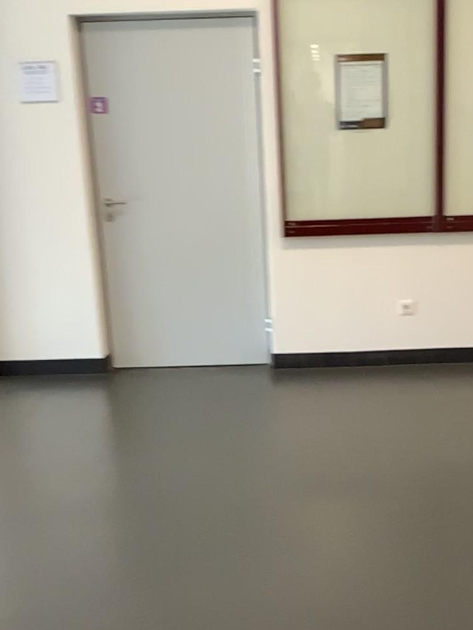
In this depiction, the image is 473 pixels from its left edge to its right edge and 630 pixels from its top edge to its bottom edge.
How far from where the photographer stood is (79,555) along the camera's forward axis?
363 centimetres

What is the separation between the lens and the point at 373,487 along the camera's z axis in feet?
13.5

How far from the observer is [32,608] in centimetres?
325

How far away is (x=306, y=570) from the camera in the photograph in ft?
11.2
